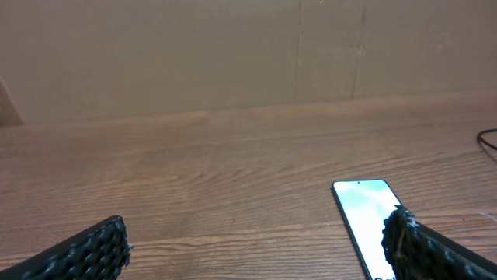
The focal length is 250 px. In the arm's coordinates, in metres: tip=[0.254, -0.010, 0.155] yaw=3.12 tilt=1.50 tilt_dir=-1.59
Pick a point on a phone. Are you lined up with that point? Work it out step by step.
Phone: pixel (366, 198)
Where the gripper would land if it went straight down: below the image
Error right in the image ≈ 0.147 m
Error up in the image ≈ 0.176 m
Image right, in the arm's axes = (cos(yaw), sin(yaw)) = (cos(3.12), sin(3.12)) = (-1.000, 0.022)
Image up, in the arm's axes = (-sin(yaw), cos(yaw)) = (-0.022, -1.000)
Move = error right × image right + error up × image up = 0.147 × (-1.000, 0.022) + 0.176 × (-0.022, -1.000) = (-0.151, -0.173) m
Target = tip + move = (0.254, -0.010) + (-0.151, -0.173) = (0.103, -0.183) m
Length of the move = √((-0.151)² + (-0.173)²) = 0.230 m
Lined up (within 0.02 m)? 0.230 ≥ 0.02, so no
